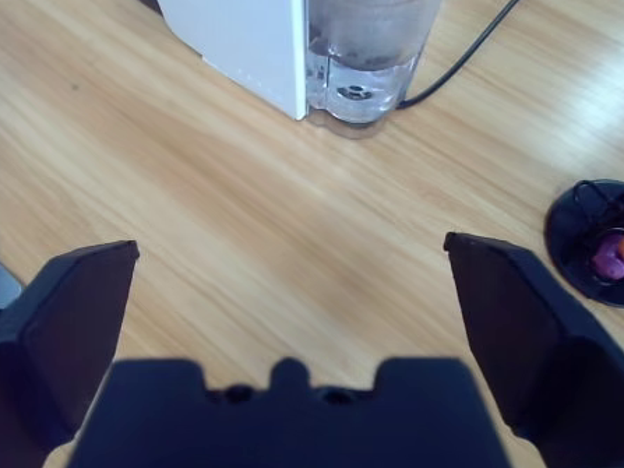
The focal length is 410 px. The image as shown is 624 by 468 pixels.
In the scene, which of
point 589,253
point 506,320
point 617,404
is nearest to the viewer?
point 617,404

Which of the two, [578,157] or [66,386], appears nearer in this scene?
[66,386]

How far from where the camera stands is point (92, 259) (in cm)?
9.3

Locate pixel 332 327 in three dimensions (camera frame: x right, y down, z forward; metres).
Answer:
(0.017, 0.076, 0.332)

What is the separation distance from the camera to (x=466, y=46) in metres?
0.43

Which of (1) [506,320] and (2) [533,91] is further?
(2) [533,91]

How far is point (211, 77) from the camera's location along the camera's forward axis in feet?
1.38

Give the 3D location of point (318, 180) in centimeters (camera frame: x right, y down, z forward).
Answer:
(0.6, -4.8, 37.9)

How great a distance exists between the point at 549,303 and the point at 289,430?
57 millimetres

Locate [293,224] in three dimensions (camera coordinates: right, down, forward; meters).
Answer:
(-0.016, -0.008, 0.365)

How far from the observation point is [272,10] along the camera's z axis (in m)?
0.30

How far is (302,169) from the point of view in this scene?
38.3 centimetres

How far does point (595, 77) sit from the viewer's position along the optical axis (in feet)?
1.36

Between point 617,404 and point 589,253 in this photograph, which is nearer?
point 617,404

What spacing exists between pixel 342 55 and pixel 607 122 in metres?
0.27

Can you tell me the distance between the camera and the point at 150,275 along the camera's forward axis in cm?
34.7

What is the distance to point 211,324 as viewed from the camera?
0.33 m

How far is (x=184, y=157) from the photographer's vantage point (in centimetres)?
38.8

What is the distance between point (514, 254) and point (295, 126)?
330mm

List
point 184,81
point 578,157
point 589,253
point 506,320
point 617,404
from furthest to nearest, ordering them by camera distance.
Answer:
point 184,81 → point 578,157 → point 589,253 → point 506,320 → point 617,404

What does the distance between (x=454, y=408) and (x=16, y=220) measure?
425 mm

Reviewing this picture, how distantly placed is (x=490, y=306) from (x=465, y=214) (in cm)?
28.7

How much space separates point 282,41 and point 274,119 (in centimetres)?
9.2
